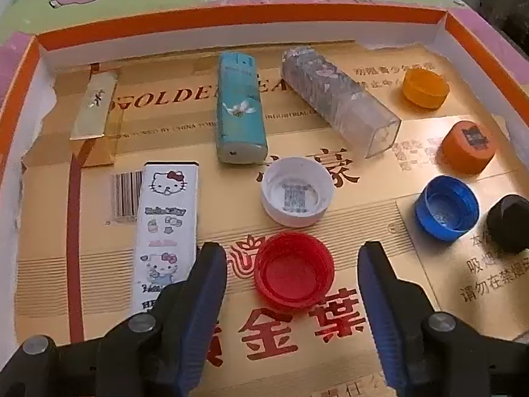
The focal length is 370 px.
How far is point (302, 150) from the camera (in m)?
0.183
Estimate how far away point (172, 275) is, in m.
0.125
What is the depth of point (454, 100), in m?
0.230
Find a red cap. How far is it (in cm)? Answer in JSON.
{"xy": [294, 268], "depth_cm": 14.1}
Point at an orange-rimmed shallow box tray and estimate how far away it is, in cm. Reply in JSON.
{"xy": [239, 15], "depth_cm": 22.3}
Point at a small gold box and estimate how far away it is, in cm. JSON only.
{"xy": [96, 112], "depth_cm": 15.9}
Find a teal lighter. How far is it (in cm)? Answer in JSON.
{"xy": [239, 109], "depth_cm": 17.9}
